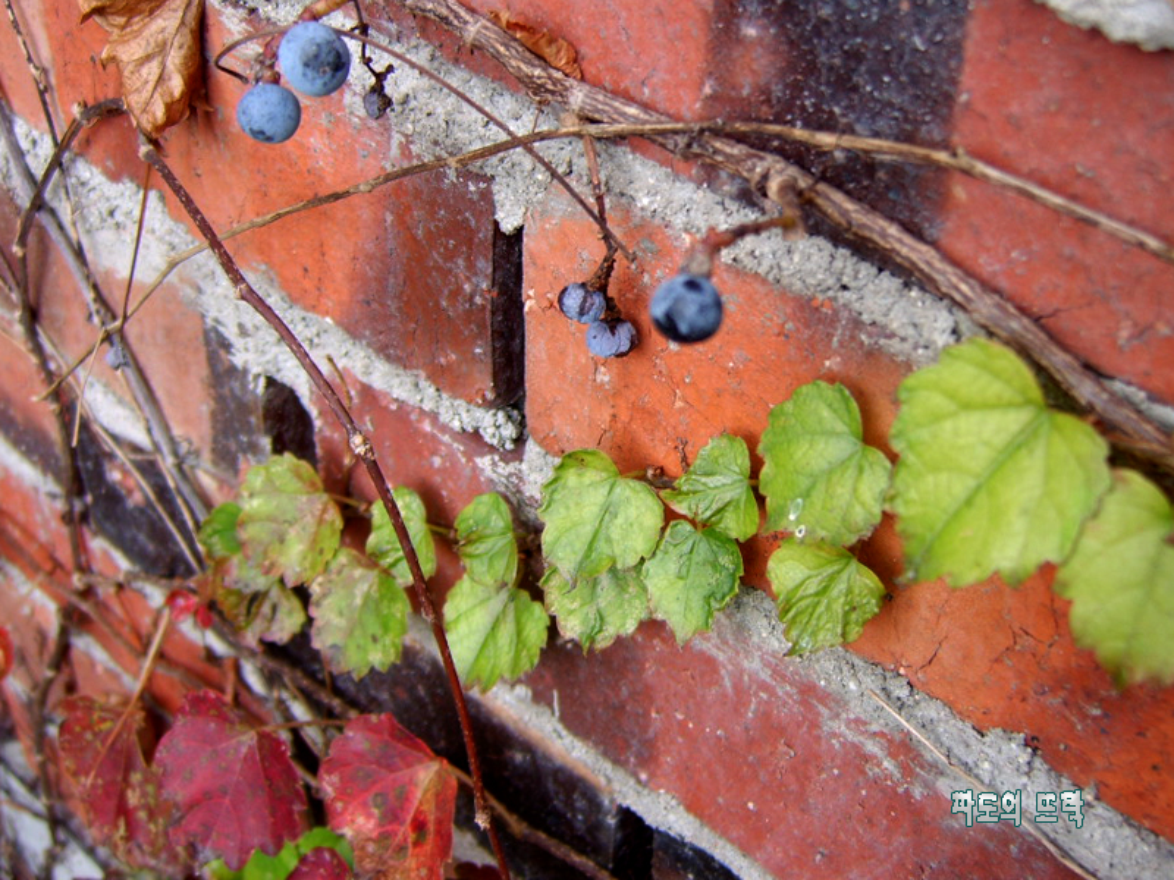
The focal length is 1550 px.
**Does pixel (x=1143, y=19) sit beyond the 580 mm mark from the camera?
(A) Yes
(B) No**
(B)

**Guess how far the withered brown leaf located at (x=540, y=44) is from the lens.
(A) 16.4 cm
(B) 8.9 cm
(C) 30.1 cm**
(C)

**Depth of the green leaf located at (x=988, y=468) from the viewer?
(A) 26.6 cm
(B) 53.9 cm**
(A)

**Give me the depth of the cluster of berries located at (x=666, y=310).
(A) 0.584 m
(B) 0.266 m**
(B)

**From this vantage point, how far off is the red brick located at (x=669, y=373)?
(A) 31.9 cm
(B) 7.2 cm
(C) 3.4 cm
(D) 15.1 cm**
(A)

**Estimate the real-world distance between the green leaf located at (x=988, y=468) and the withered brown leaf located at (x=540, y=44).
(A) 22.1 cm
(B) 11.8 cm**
(B)

